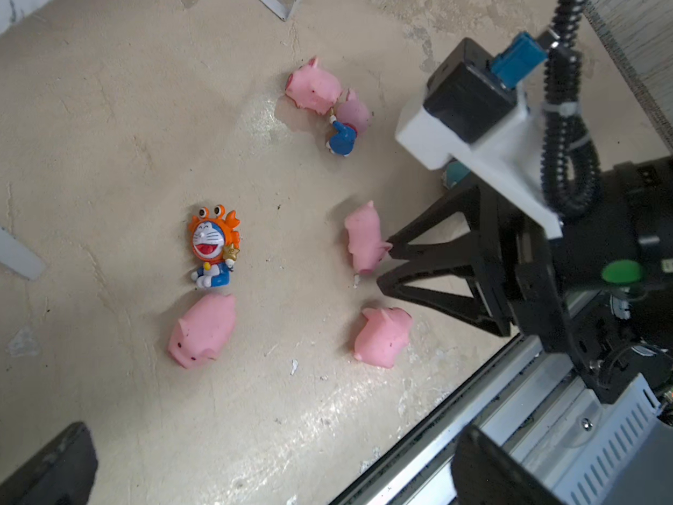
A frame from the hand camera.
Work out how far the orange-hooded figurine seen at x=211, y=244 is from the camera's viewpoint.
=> 22.4 centimeters.
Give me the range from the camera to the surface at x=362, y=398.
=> 27.5 centimeters.
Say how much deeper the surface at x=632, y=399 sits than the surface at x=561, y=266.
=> 19.3 centimeters.
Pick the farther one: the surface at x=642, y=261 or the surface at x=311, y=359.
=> The surface at x=311, y=359.
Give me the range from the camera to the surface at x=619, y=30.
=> 58.9 centimeters.
